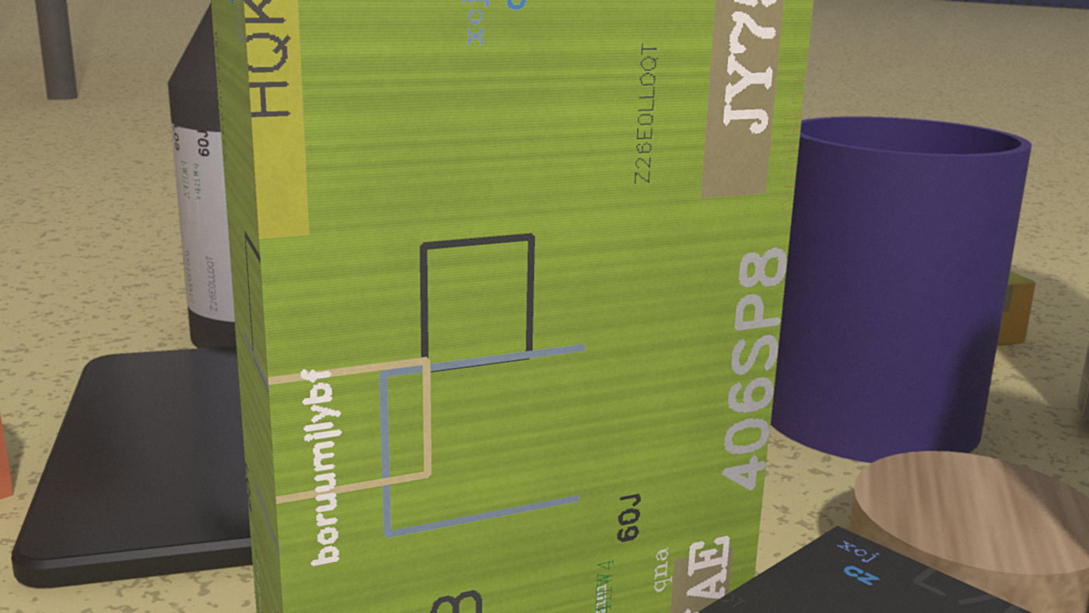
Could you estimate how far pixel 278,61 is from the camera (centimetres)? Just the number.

14.7

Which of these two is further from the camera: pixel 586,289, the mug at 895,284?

mug at 895,284

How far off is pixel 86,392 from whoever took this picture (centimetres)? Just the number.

35.5

